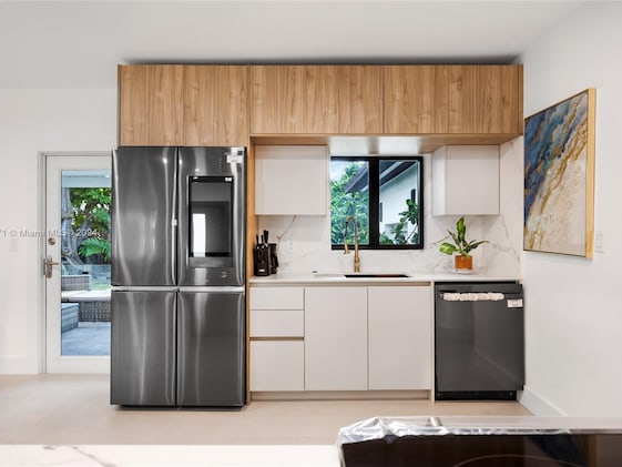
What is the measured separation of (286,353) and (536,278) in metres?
1.83

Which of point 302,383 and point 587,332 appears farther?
point 302,383

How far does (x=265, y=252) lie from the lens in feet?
11.8

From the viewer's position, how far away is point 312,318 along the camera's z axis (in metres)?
3.35

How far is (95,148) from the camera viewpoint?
13.4ft

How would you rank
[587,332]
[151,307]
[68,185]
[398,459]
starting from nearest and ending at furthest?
1. [398,459]
2. [587,332]
3. [151,307]
4. [68,185]

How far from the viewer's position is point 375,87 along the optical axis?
3.33 metres

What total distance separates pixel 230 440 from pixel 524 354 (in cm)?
214

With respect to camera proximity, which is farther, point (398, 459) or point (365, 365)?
point (365, 365)

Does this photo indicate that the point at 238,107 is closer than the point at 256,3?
No

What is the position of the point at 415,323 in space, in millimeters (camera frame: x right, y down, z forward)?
(767, 661, 3351)

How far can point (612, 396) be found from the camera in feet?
7.68

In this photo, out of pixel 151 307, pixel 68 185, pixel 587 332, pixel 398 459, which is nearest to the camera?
pixel 398 459

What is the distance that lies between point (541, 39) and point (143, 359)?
11.4 ft

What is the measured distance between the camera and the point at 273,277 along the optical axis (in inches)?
139

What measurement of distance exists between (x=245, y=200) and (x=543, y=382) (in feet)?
7.77

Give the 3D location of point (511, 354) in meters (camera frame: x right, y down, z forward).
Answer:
(1.45, 0.87, 3.29)

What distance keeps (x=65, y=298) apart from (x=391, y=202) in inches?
123

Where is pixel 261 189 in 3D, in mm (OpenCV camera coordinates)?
(-402, -358, 3669)

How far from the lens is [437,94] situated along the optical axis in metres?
3.33

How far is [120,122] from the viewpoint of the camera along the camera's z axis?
3324mm

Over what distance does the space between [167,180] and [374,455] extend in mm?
2775

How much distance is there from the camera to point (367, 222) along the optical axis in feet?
13.4
